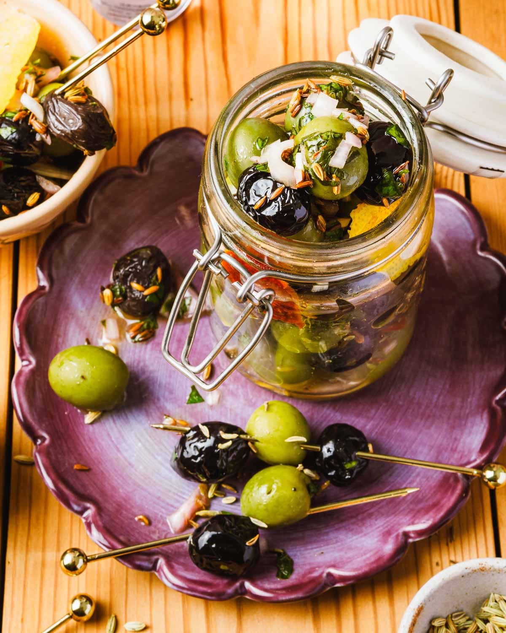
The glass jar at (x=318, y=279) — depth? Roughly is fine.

35 centimetres

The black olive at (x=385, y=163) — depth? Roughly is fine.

34 centimetres

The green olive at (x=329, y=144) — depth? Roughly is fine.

33 centimetres

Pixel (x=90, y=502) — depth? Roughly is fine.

41 centimetres

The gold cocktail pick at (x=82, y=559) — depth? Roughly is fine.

40 centimetres

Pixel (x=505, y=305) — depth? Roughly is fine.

43 centimetres

